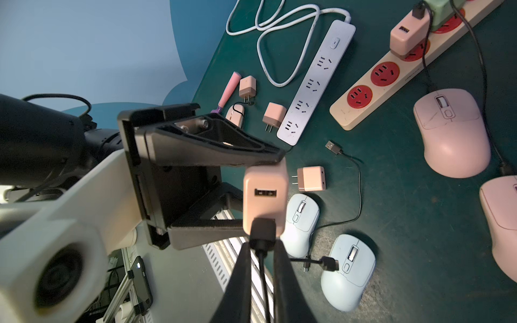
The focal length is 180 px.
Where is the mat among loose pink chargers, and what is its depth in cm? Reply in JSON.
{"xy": [336, 207], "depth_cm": 31.8}
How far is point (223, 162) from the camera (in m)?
0.109
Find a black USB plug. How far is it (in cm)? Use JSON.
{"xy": [262, 233], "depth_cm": 9.1}
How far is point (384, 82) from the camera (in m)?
0.277
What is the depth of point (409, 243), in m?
0.255
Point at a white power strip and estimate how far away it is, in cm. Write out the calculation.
Pixel: (315, 83)
Endpoints: (305, 75), (326, 86)
Span in pixels = sqrt((326 - 305)**2 + (86 - 75)**2) = 24 px
True span ~ 4.5 cm
Distance = focal length * true span / span in pixels = 180 * 4.5 / 24 = 33.8 cm
